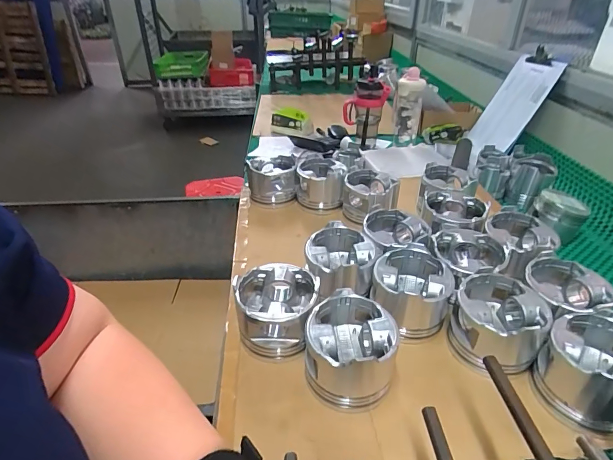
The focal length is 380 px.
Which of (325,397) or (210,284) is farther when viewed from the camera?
(210,284)

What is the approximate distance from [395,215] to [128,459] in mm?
500

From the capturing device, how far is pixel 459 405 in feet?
1.383

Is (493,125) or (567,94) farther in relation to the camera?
(493,125)

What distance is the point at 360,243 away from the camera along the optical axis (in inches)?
21.91

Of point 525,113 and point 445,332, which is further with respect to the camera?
point 525,113

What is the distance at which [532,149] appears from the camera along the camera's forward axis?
1.100 meters

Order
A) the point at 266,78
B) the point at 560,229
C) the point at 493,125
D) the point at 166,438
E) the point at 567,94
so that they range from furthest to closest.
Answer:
1. the point at 266,78
2. the point at 493,125
3. the point at 567,94
4. the point at 560,229
5. the point at 166,438

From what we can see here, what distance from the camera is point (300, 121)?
1396 mm

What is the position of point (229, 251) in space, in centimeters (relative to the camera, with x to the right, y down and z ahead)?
(-28.5, 7.9, 139.8)

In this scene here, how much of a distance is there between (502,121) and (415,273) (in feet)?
3.109

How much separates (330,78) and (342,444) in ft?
6.858

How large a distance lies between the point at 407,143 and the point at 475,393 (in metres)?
1.025

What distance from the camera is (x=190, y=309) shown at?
126.8 cm

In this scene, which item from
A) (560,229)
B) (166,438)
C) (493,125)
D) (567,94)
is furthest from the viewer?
(493,125)

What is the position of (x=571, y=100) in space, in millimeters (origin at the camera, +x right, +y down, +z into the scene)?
(743, -363, 1059)

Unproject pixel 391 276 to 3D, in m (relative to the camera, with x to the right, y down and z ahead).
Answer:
(0.112, 0.061, 0.500)

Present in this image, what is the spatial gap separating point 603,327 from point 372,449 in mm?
300

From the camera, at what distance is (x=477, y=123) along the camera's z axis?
1.361 meters

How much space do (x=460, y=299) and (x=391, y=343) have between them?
0.407 feet

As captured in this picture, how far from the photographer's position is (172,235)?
1.381 meters

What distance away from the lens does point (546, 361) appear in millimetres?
434

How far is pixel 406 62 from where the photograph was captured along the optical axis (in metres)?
2.506
